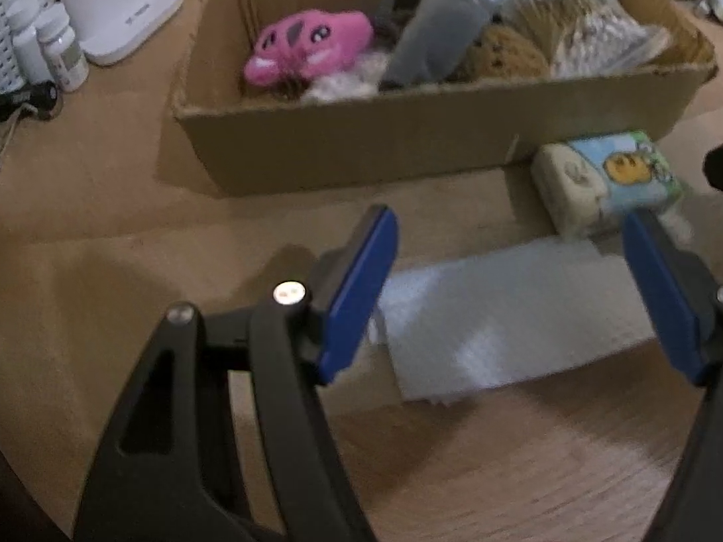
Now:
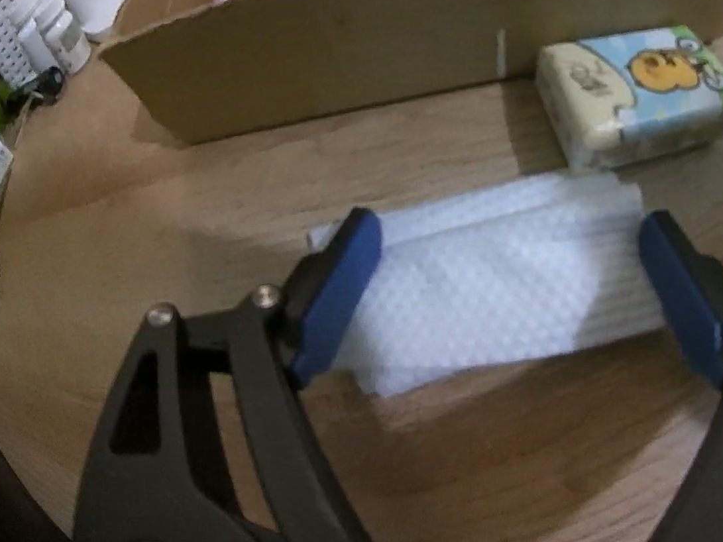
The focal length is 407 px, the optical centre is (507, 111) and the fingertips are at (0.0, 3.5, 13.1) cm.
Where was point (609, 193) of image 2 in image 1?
[588, 253]
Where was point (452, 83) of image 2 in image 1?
[468, 165]
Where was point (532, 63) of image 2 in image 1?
[531, 156]
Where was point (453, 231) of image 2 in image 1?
[471, 279]
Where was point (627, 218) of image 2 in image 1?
[603, 272]
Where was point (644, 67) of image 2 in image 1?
[614, 166]
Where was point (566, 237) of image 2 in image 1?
[559, 284]
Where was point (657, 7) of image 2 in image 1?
[625, 119]
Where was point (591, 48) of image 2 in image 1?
[577, 149]
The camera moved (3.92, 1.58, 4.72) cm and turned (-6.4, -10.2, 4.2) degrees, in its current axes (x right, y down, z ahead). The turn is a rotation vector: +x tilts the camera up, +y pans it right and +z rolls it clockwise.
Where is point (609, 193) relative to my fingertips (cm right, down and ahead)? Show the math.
Match in image 1: (588, 253)
Lens distortion: too large to triangulate
Depth by eye ~ 12.3 cm
Right of the camera = (x - centre x) * depth / focal length = (609 - 507) * 12.3 / 407 = 3.1 cm
Down from the camera = (y - centre y) * depth / focal length = (193 - 111) * 12.3 / 407 = 2.5 cm
From the fingertips = (right, down, depth) - fingertips = (3.1, 2.5, 12.3) - (0.0, 3.5, 13.1) = (3.1, -1.0, -0.8) cm
If I closed now, would that point be between the fingertips? maybe
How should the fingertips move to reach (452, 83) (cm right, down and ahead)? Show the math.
Match in image 1: (468, 165)
Lens distortion: small
Corrected for the turn = (468, 165) rotated by (6.4, 10.2, -4.2) degrees = (543, 119)
Parallax in x = 543 - 452 = 91 px
Pixels from centre = 543 - 507 = 36 px
Depth = (focal length * move right - pixels from centre * move ahead) / parallax = (407 * 3.92 - 36 * 4.72) / 91 = (1595.44 - 169.92) / 91 = 1425.52 / 91 = 15.7 cm
Right of the camera = (x - centre x) * depth / focal length = (452 - 507) * 15.7 / 407 = -2.1 cm
Down from the camera = (y - centre y) * depth / focal length = (83 - 111) * 15.7 / 407 = -1.1 cm
From the fingertips = (right, down, depth) - fingertips = (-2.1, -1.1, 15.7) - (0.0, 3.5, 13.1) = (-2.1, -4.6, 2.6) cm
If I closed now, would that point be between the fingertips? no
